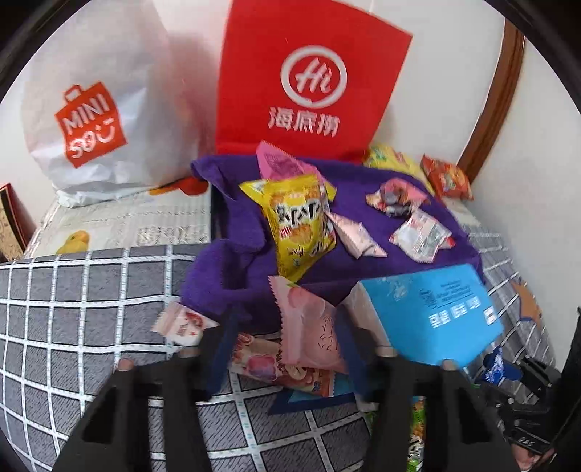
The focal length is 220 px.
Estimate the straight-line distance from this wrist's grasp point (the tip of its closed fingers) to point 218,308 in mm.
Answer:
43

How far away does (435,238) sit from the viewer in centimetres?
23.1

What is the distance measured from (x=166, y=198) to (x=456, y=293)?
0.317 m

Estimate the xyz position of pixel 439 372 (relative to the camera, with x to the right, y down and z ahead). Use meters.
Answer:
(0.059, 0.046, 0.061)

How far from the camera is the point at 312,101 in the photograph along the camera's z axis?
0.235 m

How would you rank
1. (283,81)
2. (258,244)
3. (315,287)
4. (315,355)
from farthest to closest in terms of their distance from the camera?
(283,81) → (258,244) → (315,287) → (315,355)

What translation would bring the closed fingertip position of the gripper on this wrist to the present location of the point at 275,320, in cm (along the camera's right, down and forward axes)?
(-0.7, 1.3, 2.0)

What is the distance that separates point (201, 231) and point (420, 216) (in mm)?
262

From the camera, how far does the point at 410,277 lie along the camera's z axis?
14.3 centimetres

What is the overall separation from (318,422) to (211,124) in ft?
1.213

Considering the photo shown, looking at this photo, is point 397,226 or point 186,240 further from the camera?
point 397,226

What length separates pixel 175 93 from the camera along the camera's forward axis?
7.26 inches

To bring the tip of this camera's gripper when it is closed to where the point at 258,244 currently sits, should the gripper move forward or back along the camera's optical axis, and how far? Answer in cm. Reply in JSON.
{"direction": "forward", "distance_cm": 5.6}

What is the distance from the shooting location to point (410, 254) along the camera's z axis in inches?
9.52

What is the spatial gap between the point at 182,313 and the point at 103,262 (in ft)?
0.360

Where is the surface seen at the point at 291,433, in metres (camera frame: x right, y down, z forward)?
(0.004, 0.118, 0.110)

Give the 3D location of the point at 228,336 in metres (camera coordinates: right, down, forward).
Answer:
(-0.025, 0.037, 0.091)

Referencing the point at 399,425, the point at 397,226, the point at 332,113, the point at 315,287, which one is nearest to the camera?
the point at 399,425

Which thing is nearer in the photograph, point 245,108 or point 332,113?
point 245,108

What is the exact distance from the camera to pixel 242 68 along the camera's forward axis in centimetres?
18.4

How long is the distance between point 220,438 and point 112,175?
0.947 ft

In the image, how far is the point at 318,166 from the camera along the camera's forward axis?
0.299 metres

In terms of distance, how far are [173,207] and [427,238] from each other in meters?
0.306

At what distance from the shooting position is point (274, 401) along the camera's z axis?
0.125 meters

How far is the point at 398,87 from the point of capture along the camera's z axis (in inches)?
12.57

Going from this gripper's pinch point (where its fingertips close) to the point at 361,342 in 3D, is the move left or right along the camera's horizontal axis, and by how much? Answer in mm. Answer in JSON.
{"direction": "right", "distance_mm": 31}

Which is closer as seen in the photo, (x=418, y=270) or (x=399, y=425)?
(x=399, y=425)
